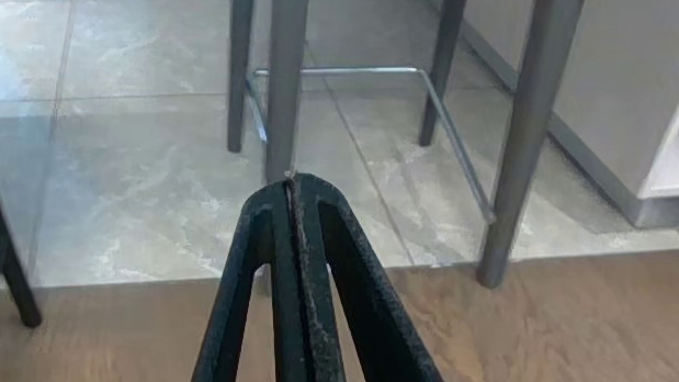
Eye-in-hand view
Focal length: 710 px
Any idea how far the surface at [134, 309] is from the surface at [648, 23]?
approx 0.91 m
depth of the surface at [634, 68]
Maybe 1.22 m.
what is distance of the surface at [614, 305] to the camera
Its depth is about 1.16 m.
